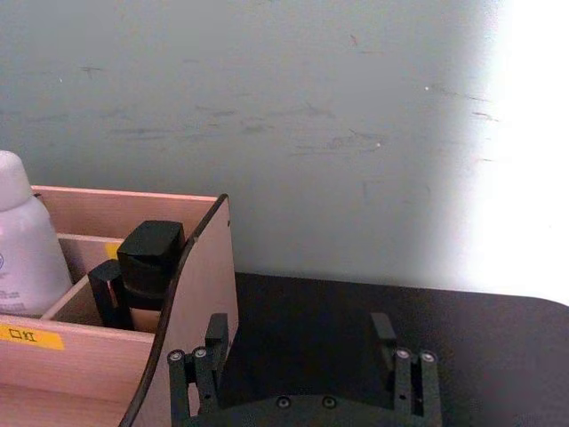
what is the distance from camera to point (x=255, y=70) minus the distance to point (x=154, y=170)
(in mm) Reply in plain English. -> I'd say -62 mm.
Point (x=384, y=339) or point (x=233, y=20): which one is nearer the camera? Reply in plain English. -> Point (x=384, y=339), it seems.
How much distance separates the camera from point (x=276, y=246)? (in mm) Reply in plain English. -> 400 mm, roughly.
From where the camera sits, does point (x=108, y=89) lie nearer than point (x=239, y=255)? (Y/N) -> Y
